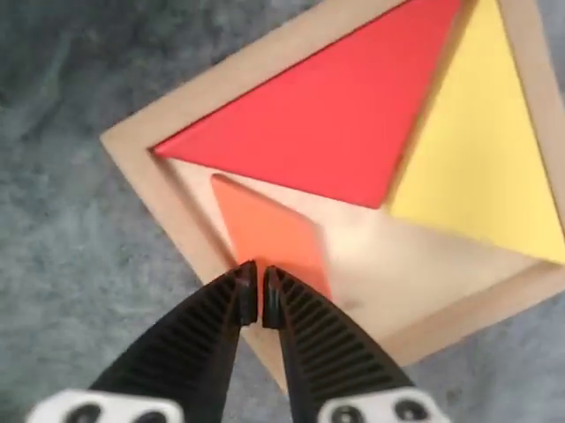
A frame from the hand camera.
Q: Relative to the camera, is the surface at x=186, y=312 nearer than the surface at x=485, y=359? Write 1 for yes and 0 for no.
A: 1
Q: Going by depth from the camera, is the surface at x=240, y=134 the nearer one relative to the surface at x=387, y=307? Write 1 for yes and 0 for no.
A: 1
Q: Checking: how far is the surface at x=455, y=97 from my camera right now?
A: Approximately 0.12 meters.
Q: The surface at x=244, y=198 and the surface at x=418, y=404: which one is nearer to the camera?
A: The surface at x=418, y=404.
Q: how far is the surface at x=485, y=359 from the surface at x=240, y=134 in real life
A: Approximately 0.14 meters.
Q: In three-dimensional space, how far apart are the surface at x=186, y=312 and the surface at x=455, y=97?
A: Approximately 0.10 meters.
